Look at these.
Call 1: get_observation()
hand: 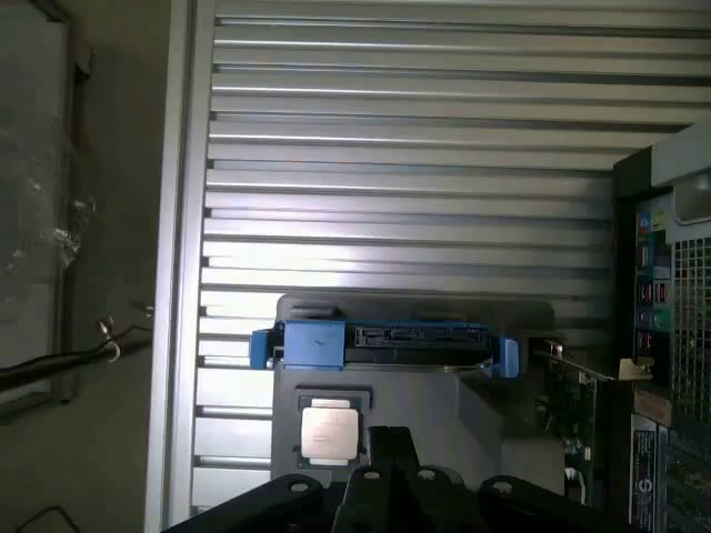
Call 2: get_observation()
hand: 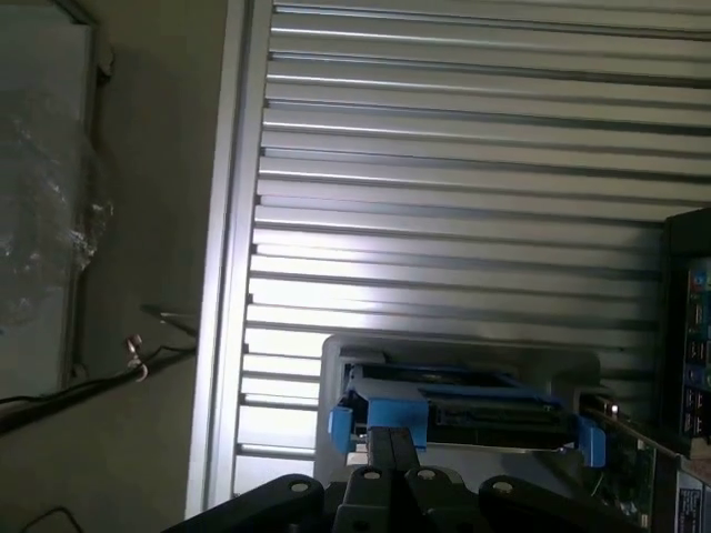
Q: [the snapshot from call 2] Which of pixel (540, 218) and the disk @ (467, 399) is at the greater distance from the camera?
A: Pixel (540, 218)
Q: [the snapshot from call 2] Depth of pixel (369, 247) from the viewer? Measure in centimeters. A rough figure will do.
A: 35 centimetres
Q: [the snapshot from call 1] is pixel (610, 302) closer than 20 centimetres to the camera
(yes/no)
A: No
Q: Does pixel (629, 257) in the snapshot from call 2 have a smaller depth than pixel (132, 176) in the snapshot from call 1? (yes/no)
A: Yes
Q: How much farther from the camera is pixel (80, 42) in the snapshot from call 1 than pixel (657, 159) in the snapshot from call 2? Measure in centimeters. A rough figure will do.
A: 87 centimetres
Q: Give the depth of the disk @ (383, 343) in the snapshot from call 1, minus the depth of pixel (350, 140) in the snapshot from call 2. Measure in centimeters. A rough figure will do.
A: -16 centimetres
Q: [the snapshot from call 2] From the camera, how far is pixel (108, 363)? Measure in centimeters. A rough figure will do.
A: 118 centimetres
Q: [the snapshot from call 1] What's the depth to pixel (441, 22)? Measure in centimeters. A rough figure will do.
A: 35 centimetres
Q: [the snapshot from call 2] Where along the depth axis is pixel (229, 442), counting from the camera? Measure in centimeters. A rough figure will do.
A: 34 centimetres
